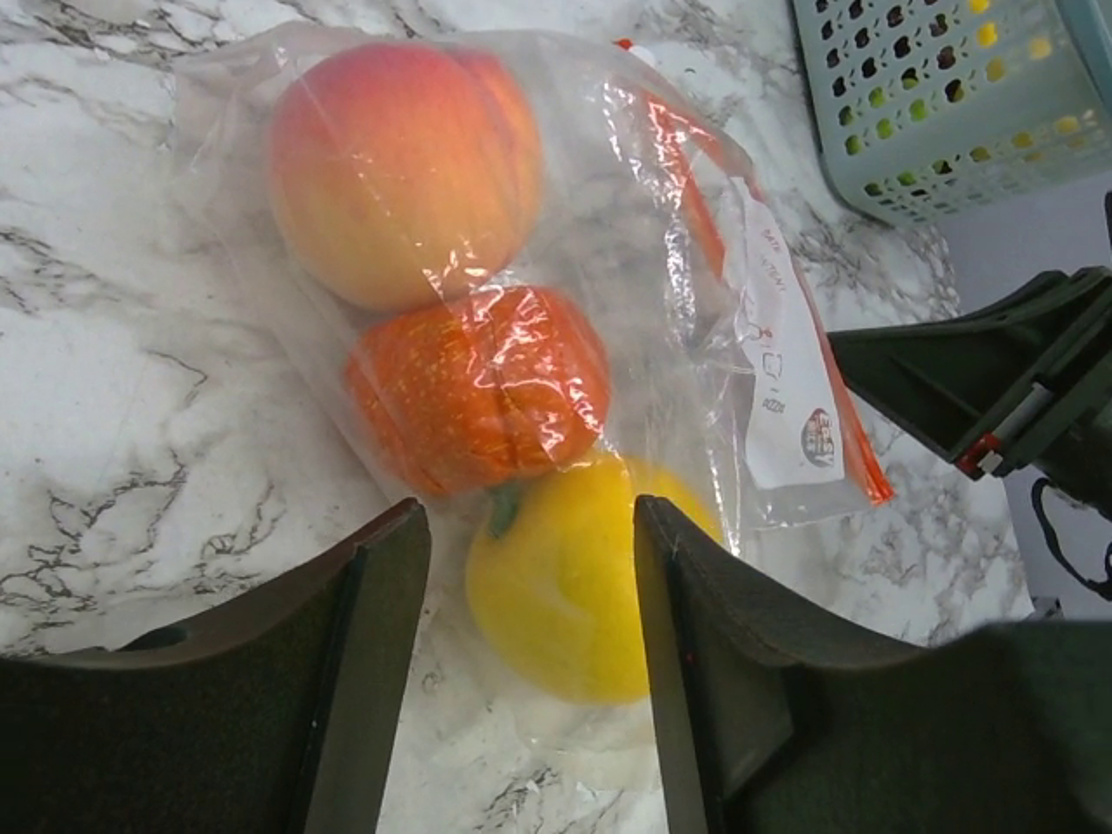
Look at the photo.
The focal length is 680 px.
In the camera's frame, with x right, y up, z backward, what is the (x, y, z) position of the lemon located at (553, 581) in millimetres? -> [-2, -42, -184]
